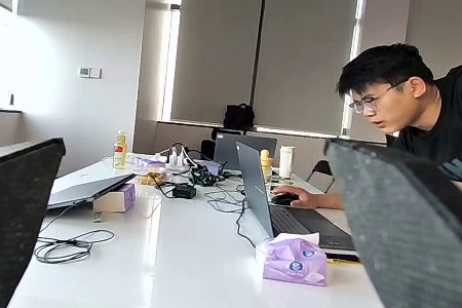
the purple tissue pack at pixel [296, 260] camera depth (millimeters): 586
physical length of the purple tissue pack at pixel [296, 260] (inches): 5
